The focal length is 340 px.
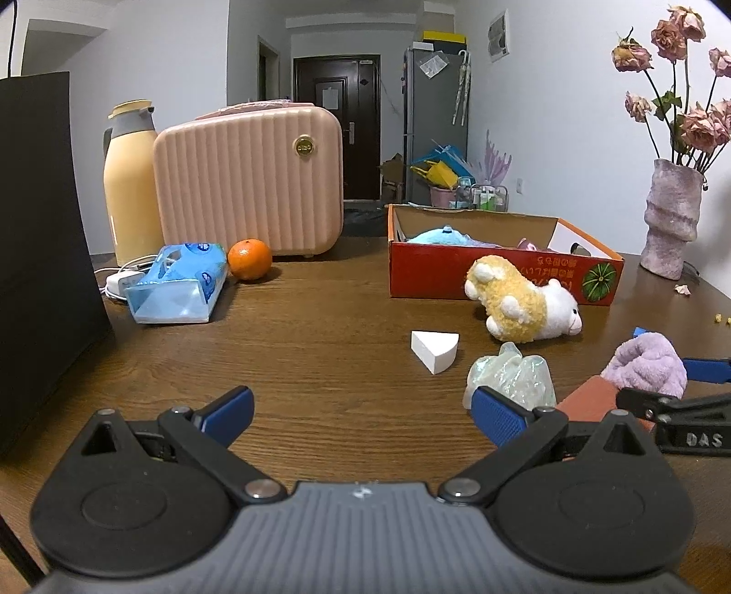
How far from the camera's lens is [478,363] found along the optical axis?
0.226 m

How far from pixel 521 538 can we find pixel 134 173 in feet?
2.107

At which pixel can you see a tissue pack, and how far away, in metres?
[177,283], 0.332 metres

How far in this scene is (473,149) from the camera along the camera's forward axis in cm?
253.8

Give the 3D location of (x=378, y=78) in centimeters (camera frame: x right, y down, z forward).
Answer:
(19.5, -303.5, 386.0)

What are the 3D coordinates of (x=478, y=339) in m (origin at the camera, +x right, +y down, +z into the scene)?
(0.115, 0.035, 0.332)

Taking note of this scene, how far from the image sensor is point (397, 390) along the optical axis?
0.268 m

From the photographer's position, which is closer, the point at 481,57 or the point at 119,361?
the point at 119,361

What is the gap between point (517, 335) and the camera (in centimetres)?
30.1

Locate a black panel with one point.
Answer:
(41, 228)

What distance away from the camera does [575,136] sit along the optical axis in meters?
1.099

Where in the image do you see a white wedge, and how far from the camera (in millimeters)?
(434,349), 284 millimeters

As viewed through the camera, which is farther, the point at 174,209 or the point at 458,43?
the point at 458,43

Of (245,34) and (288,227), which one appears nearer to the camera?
(288,227)

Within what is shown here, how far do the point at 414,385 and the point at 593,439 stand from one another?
20.6cm

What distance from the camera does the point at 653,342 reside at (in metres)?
0.178

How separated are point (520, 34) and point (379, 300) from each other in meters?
2.007

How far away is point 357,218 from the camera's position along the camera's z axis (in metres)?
1.304

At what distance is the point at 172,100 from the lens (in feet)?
6.845

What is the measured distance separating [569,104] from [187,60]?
2.679 metres
